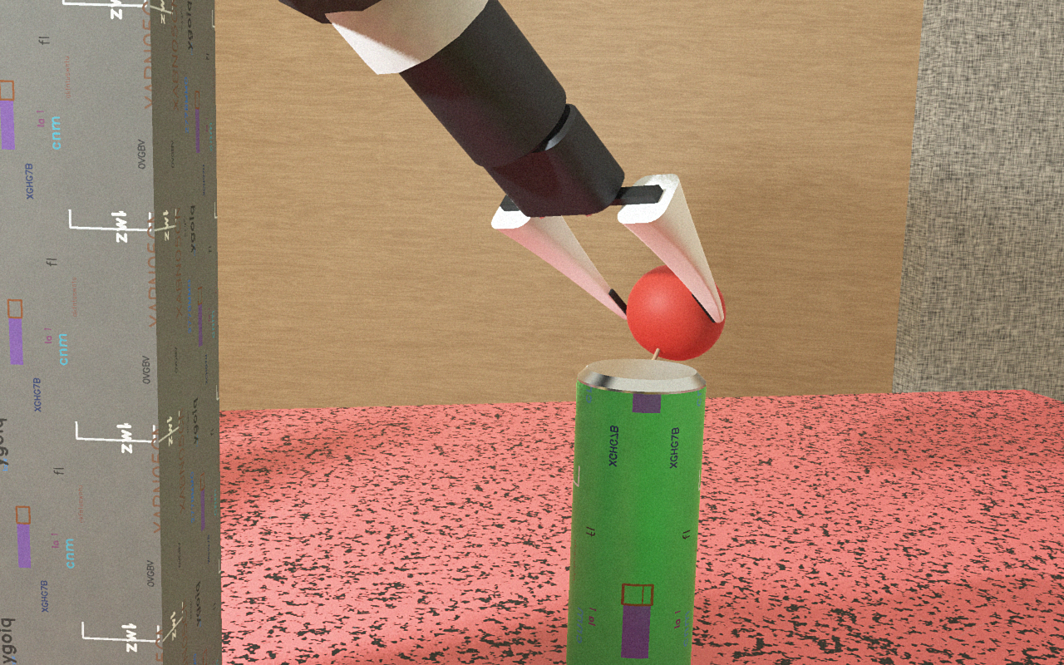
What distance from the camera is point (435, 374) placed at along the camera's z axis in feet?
9.888

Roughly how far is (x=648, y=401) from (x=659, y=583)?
0.076 metres

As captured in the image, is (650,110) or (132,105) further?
(650,110)

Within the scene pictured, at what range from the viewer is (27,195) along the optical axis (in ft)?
0.981

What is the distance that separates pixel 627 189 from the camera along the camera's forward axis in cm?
62.1

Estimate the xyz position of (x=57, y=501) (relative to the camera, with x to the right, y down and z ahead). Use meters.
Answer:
(-0.125, 0.045, 0.312)

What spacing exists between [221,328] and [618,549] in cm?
273.4

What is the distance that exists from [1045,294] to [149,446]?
1527 mm

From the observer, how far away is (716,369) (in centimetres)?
291.7

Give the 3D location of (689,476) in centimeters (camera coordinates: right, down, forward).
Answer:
(6.3, 5.8, 47.5)

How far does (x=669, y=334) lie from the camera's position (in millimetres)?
691

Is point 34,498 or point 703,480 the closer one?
point 34,498

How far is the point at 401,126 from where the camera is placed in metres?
2.927

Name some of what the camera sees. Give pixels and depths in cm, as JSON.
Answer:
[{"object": "can", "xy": [635, 513], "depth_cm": 46.9}]

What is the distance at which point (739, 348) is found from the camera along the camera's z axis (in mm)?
2901

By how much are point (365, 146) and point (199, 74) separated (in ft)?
8.743

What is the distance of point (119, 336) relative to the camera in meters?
0.304

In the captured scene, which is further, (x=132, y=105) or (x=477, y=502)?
(x=477, y=502)
